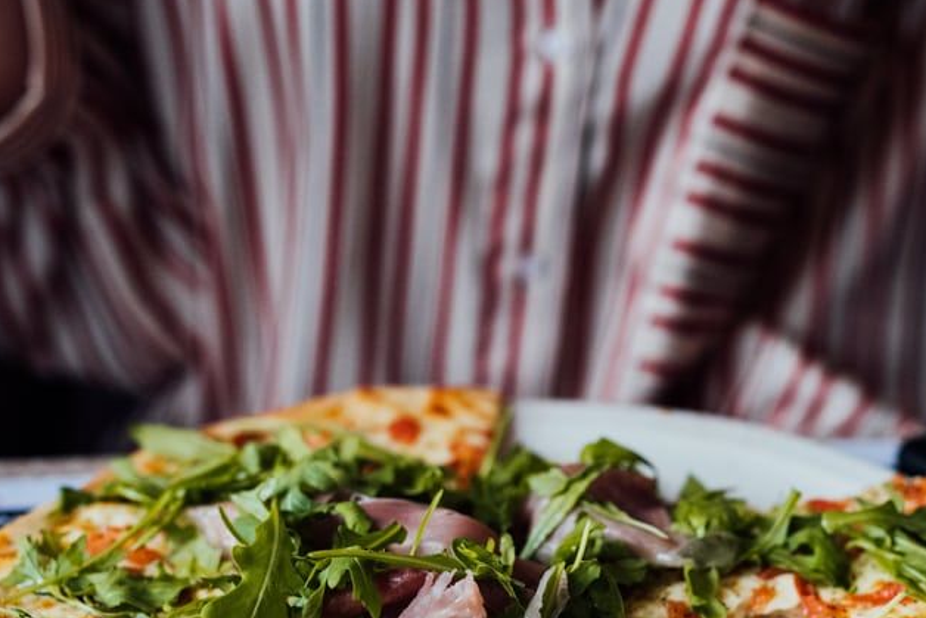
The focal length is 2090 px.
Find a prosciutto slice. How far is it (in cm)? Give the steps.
Location: (621, 530)
Opposite edges: (530, 496), (687, 537)
Size in the image = sqrt((687 - 530)**2 + (537 - 496)**2) = 162 px
Physical size ~ 4.9 cm
Distance from the camera = focal length * physical size / size in the image = 2090 * 4.9 / 162 = 63.2 cm
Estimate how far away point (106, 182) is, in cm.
89.1
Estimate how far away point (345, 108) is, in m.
0.852
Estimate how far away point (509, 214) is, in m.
0.868
